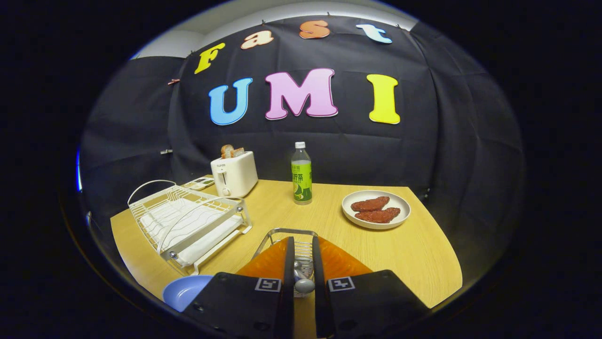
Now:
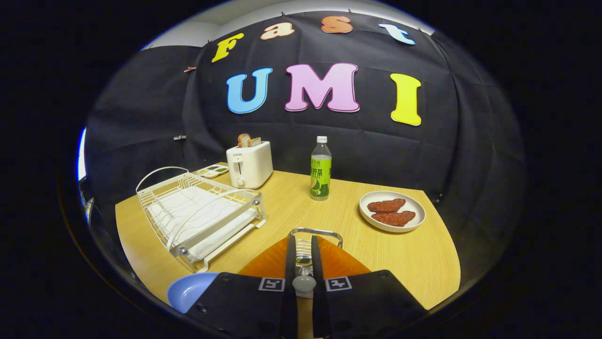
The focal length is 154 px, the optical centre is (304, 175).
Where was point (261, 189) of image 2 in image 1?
[246, 197]
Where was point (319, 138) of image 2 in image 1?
[297, 144]
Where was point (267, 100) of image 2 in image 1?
[249, 111]
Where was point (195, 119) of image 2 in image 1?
[181, 132]
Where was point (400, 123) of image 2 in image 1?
[380, 122]
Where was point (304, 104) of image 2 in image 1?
[283, 112]
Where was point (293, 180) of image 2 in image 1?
[277, 187]
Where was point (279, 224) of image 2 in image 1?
[264, 229]
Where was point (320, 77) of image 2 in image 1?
[299, 84]
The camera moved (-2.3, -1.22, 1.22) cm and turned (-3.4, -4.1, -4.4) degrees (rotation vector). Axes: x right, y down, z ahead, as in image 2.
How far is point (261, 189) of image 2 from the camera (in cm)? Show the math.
Same point in image 1: (246, 197)
Lens distortion: small
With the camera's turn undone = (246, 197) rotated by (3.4, 4.1, 4.4) degrees = (257, 183)
Shift in y = 183 - 189 = -6 px, too small to triangulate
Depth ≈ 54.2 cm
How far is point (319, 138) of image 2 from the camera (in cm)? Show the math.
Same point in image 1: (297, 144)
Lens distortion: too large to triangulate
Depth ≈ 41.4 cm
